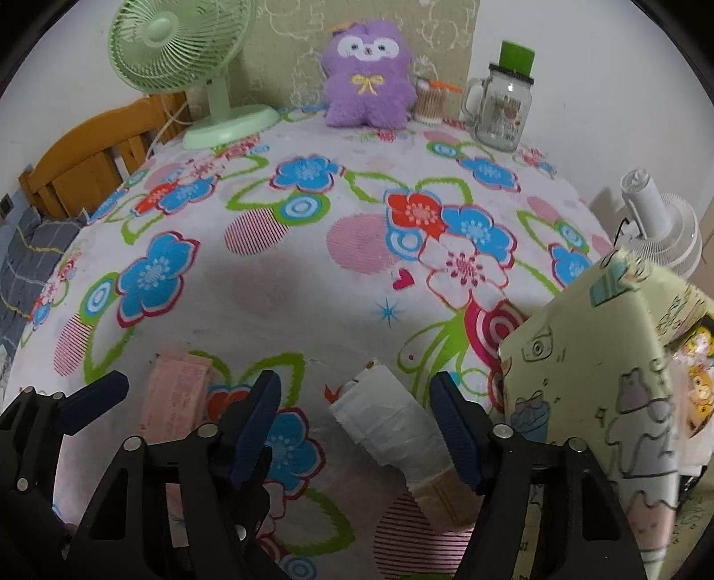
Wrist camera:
<question>Give the depth of the white pack at pixel (393, 424) relative to the camera.</question>
<answer>About 10.8 centimetres.</answer>
<question>Tell me the distance between the white pack at pixel (393, 424) and the spot at pixel (411, 142).</question>
<answer>Close to 34.3 centimetres.</answer>
<question>Need the closer of the spot at pixel (263, 242) and the spot at pixel (429, 130) to the camera.</question>
<answer>The spot at pixel (263, 242).</answer>
<question>What's farther from the viewpoint: the spot at pixel (152, 446) or the spot at pixel (201, 194)?</question>
<answer>The spot at pixel (201, 194) is the more distant one.</answer>
<question>the spot at pixel (411, 142) or the spot at pixel (243, 525) nearer to camera</question>
<answer>The spot at pixel (243, 525) is closer to the camera.</answer>
<question>How far back from the lens is the spot at pixel (196, 500)?</question>
<answer>Maybe 4.5 centimetres.</answer>
<question>How far would I have to move to get from the spot at pixel (152, 446) to the spot at pixel (196, 500) in a straight line?</question>
<answer>Best guess: 3.3 centimetres.</answer>
